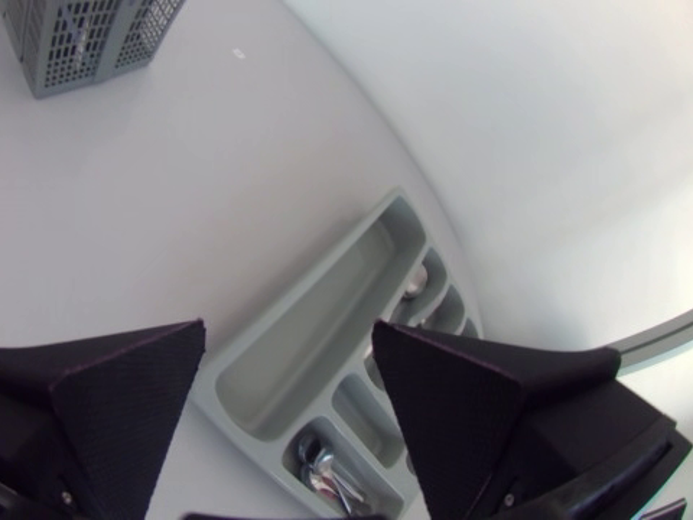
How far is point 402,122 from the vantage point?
25.00 inches

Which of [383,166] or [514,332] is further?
[514,332]

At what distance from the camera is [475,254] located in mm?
746

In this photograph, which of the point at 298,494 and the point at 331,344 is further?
the point at 331,344

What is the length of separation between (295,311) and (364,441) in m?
0.16

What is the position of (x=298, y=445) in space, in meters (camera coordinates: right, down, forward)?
(-0.037, 0.165, 0.256)

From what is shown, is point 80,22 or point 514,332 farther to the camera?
point 514,332

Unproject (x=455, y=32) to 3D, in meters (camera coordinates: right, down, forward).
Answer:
(0.223, -0.412, 0.481)

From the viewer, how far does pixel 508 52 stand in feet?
1.52

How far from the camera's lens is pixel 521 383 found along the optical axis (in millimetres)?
48

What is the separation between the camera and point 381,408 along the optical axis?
298mm

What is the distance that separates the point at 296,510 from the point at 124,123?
0.40 meters

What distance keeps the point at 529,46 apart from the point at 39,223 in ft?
2.39

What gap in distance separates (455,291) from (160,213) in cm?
39.6

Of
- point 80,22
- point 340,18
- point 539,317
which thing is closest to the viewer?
point 80,22

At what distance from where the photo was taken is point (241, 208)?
303mm

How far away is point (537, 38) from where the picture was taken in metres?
0.42

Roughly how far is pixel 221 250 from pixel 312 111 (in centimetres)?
28.0

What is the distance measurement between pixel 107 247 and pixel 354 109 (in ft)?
1.58

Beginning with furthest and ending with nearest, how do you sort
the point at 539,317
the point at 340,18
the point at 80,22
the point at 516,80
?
the point at 539,317, the point at 340,18, the point at 516,80, the point at 80,22

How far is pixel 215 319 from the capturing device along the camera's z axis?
9.80 inches

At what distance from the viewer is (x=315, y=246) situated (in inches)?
14.22

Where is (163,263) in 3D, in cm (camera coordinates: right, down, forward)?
(-14.2, 0.4, 22.9)
